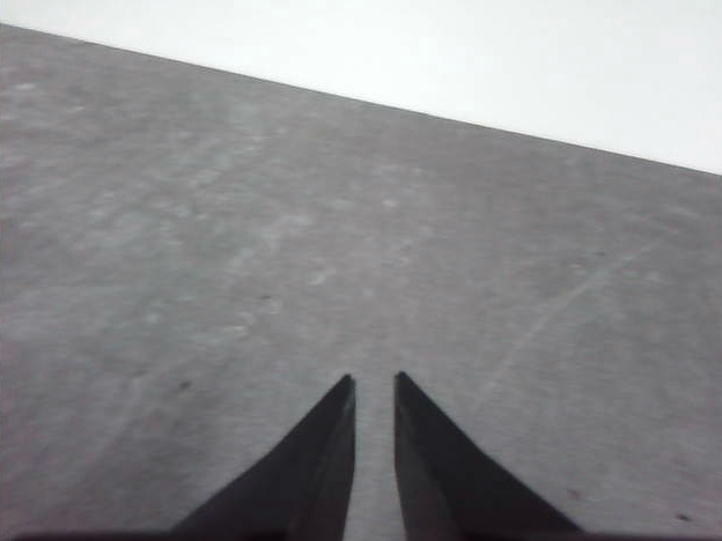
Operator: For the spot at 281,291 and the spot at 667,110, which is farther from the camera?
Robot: Looking at the spot at 281,291 and the spot at 667,110, the one further back is the spot at 667,110.
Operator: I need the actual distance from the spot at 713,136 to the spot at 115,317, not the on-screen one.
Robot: The vector from the spot at 713,136 to the spot at 115,317 has a length of 66.1 centimetres.
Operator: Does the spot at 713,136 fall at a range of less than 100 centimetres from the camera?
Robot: Yes.
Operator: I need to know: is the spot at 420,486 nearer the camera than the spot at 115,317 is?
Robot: Yes.
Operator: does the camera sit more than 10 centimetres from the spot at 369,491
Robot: Yes.
